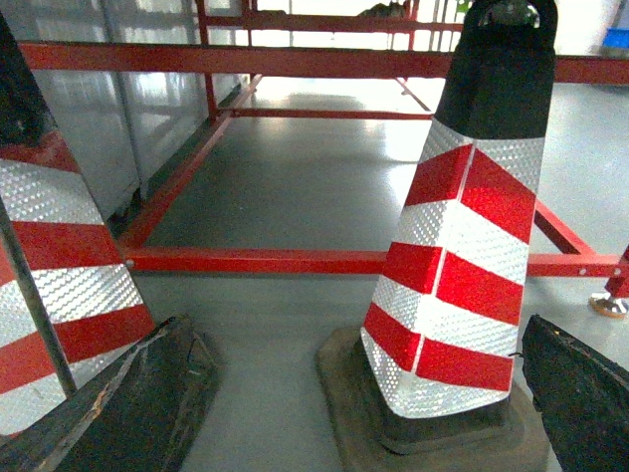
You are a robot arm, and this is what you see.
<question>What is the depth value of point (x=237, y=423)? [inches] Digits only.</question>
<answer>26.8</answer>
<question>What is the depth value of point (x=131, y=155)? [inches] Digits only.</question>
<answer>48.0</answer>
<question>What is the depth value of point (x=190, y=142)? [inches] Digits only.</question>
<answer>71.9</answer>
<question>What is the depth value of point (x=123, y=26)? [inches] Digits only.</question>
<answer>45.9</answer>
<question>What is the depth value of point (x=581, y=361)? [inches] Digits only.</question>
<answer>3.2</answer>
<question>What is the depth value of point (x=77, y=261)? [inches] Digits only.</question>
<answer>19.4</answer>
